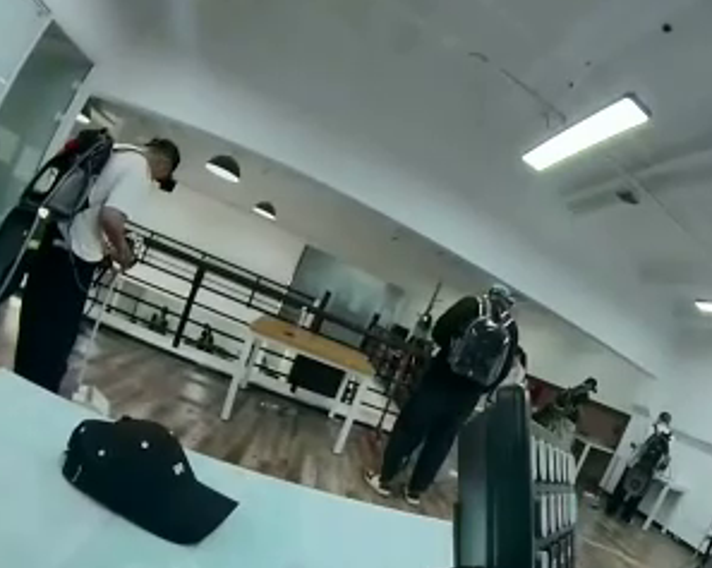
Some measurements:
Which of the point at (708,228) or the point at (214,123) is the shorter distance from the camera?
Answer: The point at (708,228)
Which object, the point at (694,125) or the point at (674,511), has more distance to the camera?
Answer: The point at (674,511)
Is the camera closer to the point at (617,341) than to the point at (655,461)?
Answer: No
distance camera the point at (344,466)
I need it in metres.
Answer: 2.53 meters
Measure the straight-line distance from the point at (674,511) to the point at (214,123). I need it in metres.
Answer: 7.28 meters
